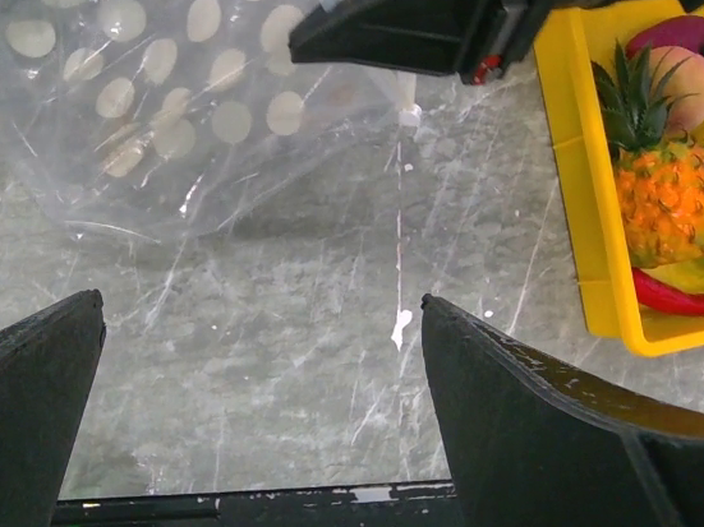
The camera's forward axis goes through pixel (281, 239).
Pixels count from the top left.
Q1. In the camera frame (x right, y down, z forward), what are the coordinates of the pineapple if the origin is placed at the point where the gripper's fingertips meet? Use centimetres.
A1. (31.3, -4.4, 27.1)

